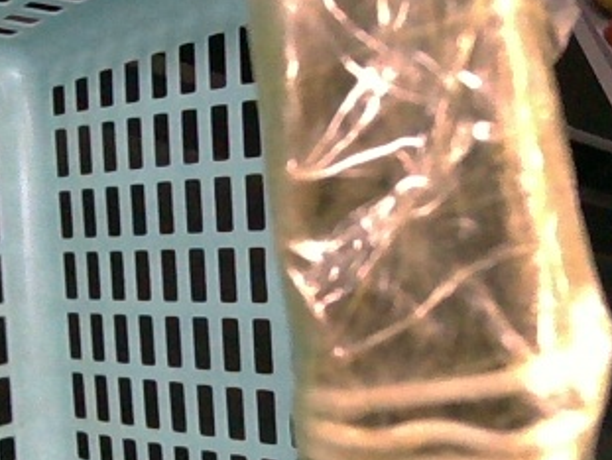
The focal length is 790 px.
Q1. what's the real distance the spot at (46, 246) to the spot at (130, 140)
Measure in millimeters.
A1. Taking depth into account, the spot at (46, 246) and the spot at (130, 140) are 65 mm apart.

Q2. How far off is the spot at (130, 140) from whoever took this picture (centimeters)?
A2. From the lens, the spot at (130, 140) is about 31.6 cm away.

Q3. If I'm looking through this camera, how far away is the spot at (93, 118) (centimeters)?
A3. Relative to the camera, the spot at (93, 118) sits at a depth of 32.3 cm.

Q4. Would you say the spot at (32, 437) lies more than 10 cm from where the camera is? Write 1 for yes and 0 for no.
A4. 1

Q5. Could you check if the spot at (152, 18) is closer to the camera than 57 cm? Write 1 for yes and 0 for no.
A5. 1

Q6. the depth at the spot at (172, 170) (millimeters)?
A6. From the lens, the spot at (172, 170) is about 304 mm away.

